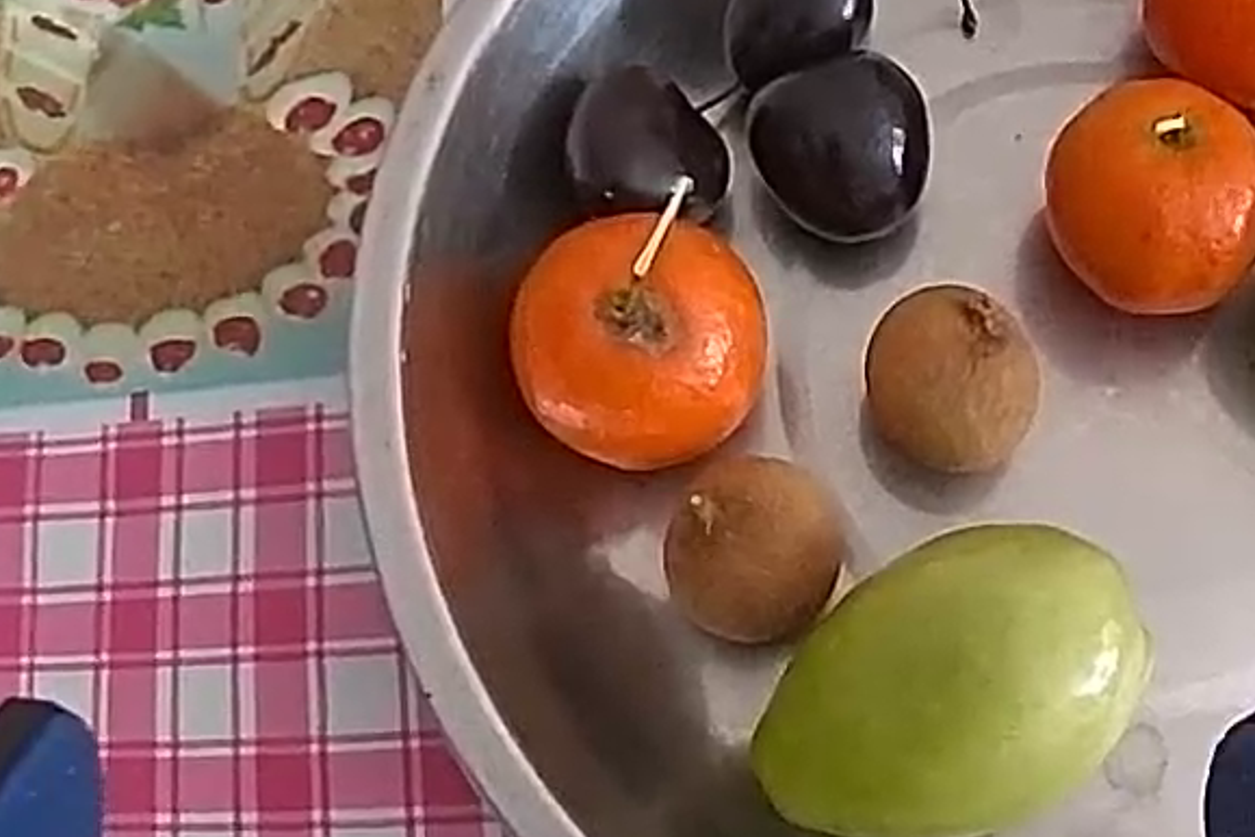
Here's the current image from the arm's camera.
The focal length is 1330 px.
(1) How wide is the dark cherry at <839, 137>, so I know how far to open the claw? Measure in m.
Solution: 0.028 metres
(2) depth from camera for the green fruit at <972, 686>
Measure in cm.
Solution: 15.6 centimetres
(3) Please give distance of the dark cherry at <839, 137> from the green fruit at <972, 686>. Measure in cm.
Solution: 8.9 centimetres
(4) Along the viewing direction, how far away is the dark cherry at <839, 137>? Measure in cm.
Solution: 20.6 centimetres
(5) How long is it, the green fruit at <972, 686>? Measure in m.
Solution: 0.054 metres
